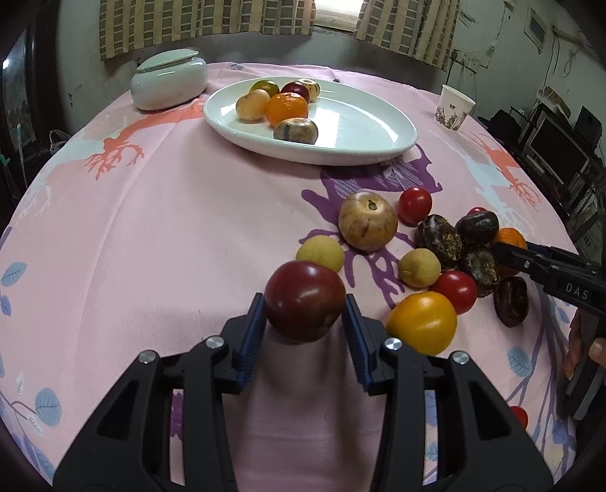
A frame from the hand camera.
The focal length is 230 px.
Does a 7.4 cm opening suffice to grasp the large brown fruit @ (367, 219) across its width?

yes

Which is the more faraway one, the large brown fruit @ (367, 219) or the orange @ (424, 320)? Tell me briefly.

The large brown fruit is further away.

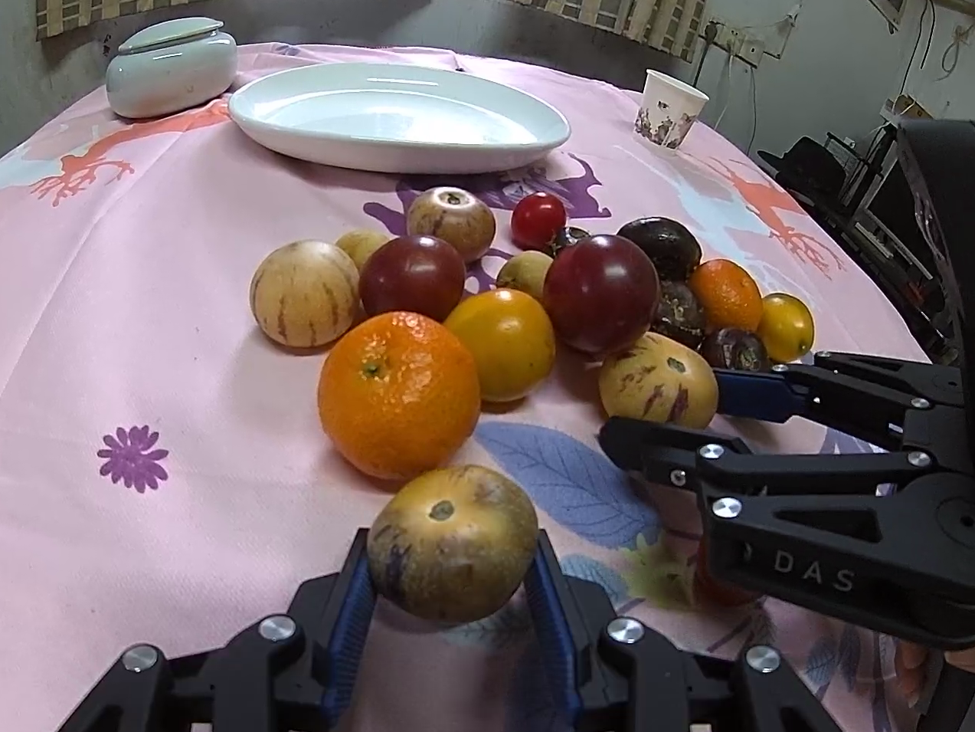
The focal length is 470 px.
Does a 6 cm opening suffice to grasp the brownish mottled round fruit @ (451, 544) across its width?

yes

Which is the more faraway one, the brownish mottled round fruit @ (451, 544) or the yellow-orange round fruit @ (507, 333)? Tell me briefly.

The yellow-orange round fruit is further away.

